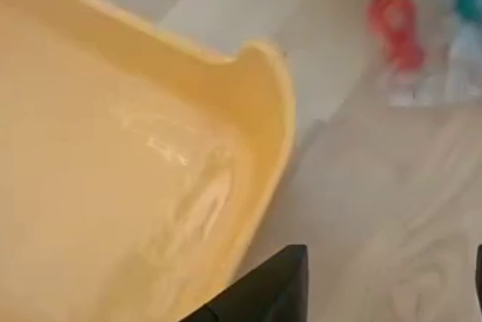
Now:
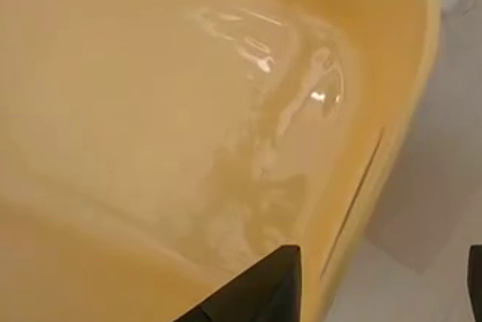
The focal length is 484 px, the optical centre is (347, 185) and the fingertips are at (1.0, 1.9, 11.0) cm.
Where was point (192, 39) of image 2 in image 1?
[110, 133]
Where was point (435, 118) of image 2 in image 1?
[315, 208]
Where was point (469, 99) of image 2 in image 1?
[343, 193]
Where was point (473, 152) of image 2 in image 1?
[348, 236]
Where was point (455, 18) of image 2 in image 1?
[332, 127]
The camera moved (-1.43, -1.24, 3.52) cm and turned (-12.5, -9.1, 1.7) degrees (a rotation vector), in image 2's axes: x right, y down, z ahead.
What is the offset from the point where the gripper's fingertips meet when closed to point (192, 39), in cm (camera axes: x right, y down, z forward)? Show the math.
Match in image 1: (110, 133)
Lens distortion: small
Corrected for the turn = (110, 133) rotated by (12.5, 9.1, -1.7) degrees = (188, 35)
Parallax in x = 188 - 192 = -4 px, too small to triangulate
Depth ~ 18.6 cm
Right of the camera = (x - centre x) * depth / focal length = (192 - 347) * 18.6 / 484 = -6.0 cm
Down from the camera = (y - centre y) * depth / focal length = (39 - 185) * 18.6 / 484 = -5.6 cm
From the fingertips = (right, down, depth) - fingertips = (-6.0, -5.6, 18.6) - (1.0, 1.9, 11.0) = (-7.0, -7.5, 7.6) cm
Would the fingertips close on that exact spot? no
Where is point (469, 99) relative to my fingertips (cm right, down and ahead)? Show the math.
Match in image 1: (343, 193)
Lens distortion: small
Corrected for the turn = (343, 193) rotated by (12.5, 9.1, -1.7) degrees = (420, 84)
Parallax in x = 420 - 469 = -49 px
Pixels from centre = 420 - 347 = 73 px
Depth = (focal length * move right - pixels from centre * move ahead) / parallax = (484 * (-1.43) - 73 * 3.52) / (-49) = (-692.12 - 256.96) / (-49) = -949.08 / (-49) = 19.4 cm
Right of the camera = (x - centre x) * depth / focal length = (469 - 347) * 19.4 / 484 = 4.9 cm
Down from the camera = (y - centre y) * depth / focal length = (99 - 185) * 19.4 / 484 = -3.4 cm
From the fingertips = (right, down, depth) - fingertips = (4.9, -3.4, 19.4) - (1.0, 1.9, 11.0) = (3.9, -5.3, 8.4) cm
Would the fingertips close on that exact spot? no
